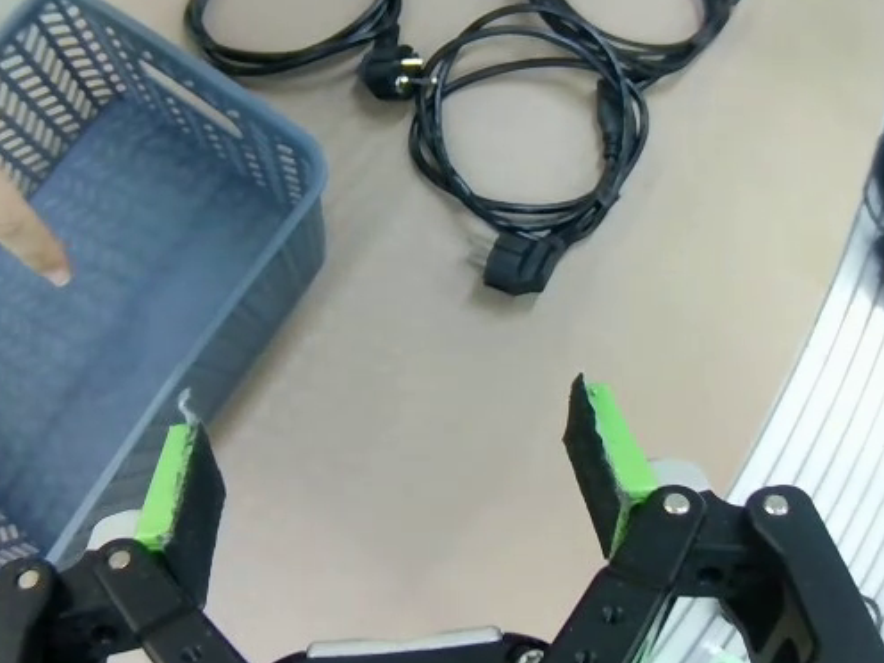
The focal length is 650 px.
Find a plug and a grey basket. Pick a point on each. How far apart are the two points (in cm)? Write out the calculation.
Plug: pixel (521, 264), depth ~ 37.4 cm
Grey basket: pixel (6, 403), depth ~ 37.4 cm
Gap in the image plane ~ 35.1 cm
Depth gap = 37.4 - 37.4 = 0.0 cm
Total distance = sqrt(gap in the image plane**2 + depth gap**2) = sqrt(35.1**2 + 0.0**2) = 35.1 cm
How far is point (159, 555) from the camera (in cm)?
9.6
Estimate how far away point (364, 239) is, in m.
0.409
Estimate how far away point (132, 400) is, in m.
0.378
